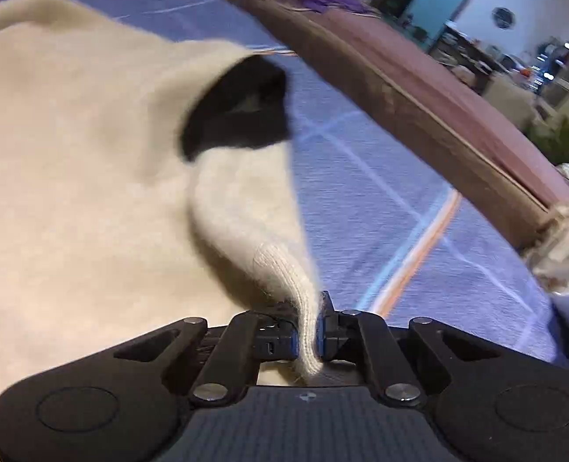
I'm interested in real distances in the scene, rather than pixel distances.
Operator: How long would a straight line from the spot at pixel 357,269 to the spot at pixel 502,21 be? Answer in a sentence.
Robot: A straight line from the spot at pixel 357,269 to the spot at pixel 502,21 would be 505.9 cm long.
Operator: How long would a straight line from the spot at pixel 61,163 to the spot at pixel 470,299 be? Answer in a sentence.
Robot: A straight line from the spot at pixel 61,163 to the spot at pixel 470,299 would be 34.8 cm long.
Operator: How long would a straight line from the spot at pixel 565,330 to the spot at pixel 363,425 be? Answer in a sentence.
Robot: A straight line from the spot at pixel 565,330 to the spot at pixel 363,425 would be 43.2 cm long.
Operator: I want to know how far the spot at pixel 357,269 is from the camera. Answer in a sentence.
Robot: The image puts the spot at pixel 357,269 at a depth of 23.7 cm.
Operator: The spot at pixel 61,163 and the spot at pixel 565,330: which is further from the camera? Answer in a sentence.
Robot: Out of the spot at pixel 61,163 and the spot at pixel 565,330, the one further from the camera is the spot at pixel 565,330.
Operator: Going by depth from the camera, is the spot at pixel 470,299 the nearer one relative to the spot at pixel 363,425? Reply YES or NO.
Robot: NO
Operator: Along the viewing direction, how far away is the spot at pixel 502,21? Answer in a sentence.
Robot: Along the camera's viewing axis, the spot at pixel 502,21 is 312.2 cm out.
